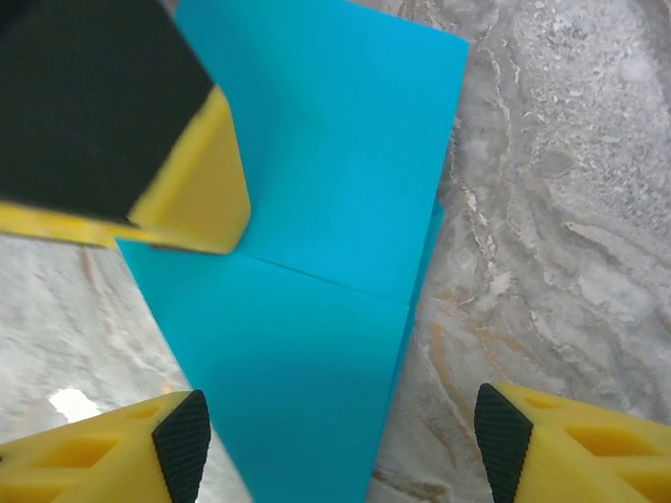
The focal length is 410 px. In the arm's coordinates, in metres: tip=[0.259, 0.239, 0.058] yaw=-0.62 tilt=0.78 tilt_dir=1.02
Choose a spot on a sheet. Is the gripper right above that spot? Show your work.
Sheet: pixel (315, 189)
Spot straight below the gripper: (348, 404)
Error right in the image ~ -0.008 m
Error up in the image ~ 0.065 m
Image right, in the arm's axes = (cos(yaw), sin(yaw)) = (cos(-0.62), sin(-0.62)) = (0.814, -0.581)
Image up, in the arm's axes = (-sin(yaw), cos(yaw)) = (0.581, 0.814)
Move = error right * image right + error up * image up = -0.008 * (0.814, -0.581) + 0.065 * (0.581, 0.814) = (0.031, 0.058) m
New position = tip + move = (0.259, 0.239) + (0.031, 0.058) = (0.290, 0.297) m
Distance to move = sqrt(0.031**2 + 0.058**2) = 0.066 m
Lined up (within 0.02 m)? 0.066 >= 0.02, so no
